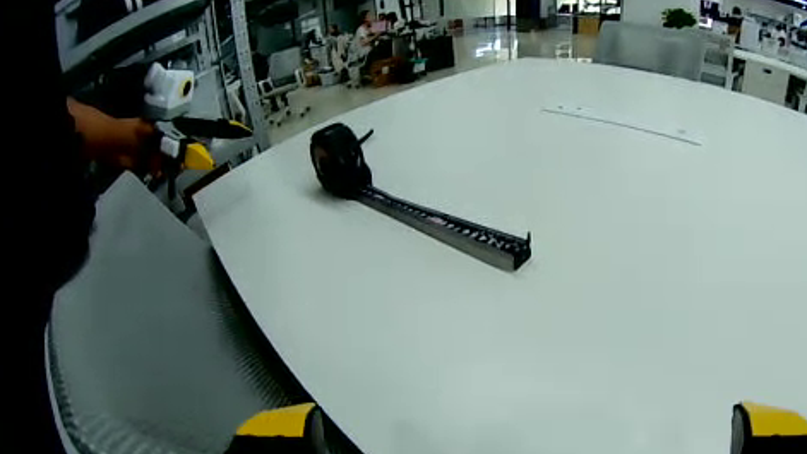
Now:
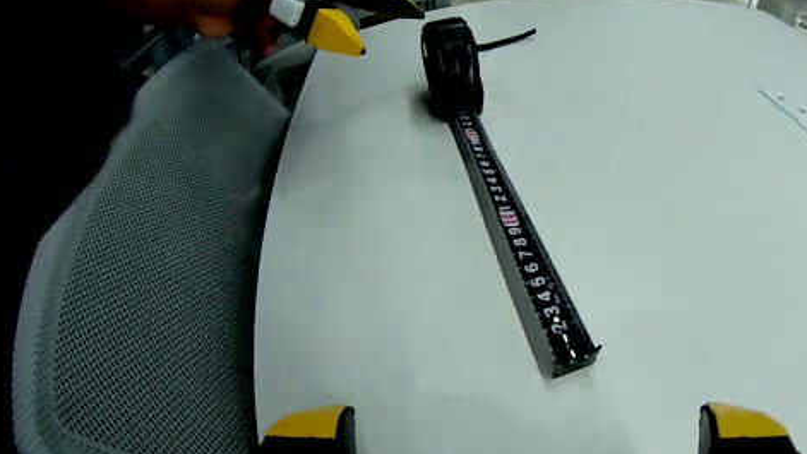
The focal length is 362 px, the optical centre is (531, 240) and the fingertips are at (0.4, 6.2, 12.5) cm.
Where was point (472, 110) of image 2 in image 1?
[367, 185]
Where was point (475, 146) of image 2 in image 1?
[385, 202]
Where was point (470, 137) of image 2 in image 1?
[379, 199]
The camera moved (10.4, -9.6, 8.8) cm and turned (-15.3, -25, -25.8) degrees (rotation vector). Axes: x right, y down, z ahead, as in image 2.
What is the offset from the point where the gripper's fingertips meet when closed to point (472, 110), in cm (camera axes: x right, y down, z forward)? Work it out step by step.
Match in image 1: (367, 185)
Lens distortion: too large to triangulate
Estimated depth ≈ 31.6 cm
Right of the camera ≈ -5.4 cm
Down from the camera ≈ -12.0 cm
Offset = (right, down, depth) − fingertips = (-5.4, -12.0, 31.6) − (0.4, 6.2, 12.5) = (-5.8, -18.2, 19.1) cm
Would closing now pinch that exact spot? no
